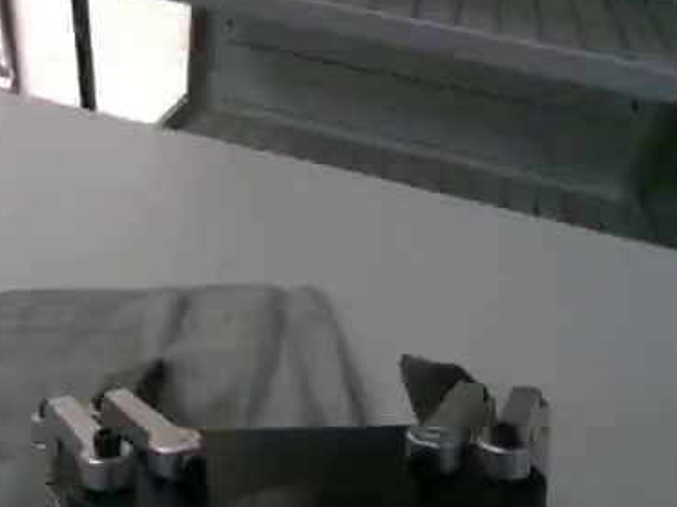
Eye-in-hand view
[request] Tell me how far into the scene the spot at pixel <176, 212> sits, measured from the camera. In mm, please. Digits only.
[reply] 302
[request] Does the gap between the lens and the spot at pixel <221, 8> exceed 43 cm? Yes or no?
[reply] Yes.
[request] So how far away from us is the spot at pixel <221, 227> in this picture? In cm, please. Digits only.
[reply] 30.0
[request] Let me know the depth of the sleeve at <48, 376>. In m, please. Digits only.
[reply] 0.211
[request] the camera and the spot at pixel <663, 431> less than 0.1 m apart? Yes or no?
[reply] No.
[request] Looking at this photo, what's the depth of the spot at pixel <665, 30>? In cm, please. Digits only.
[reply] 93.7
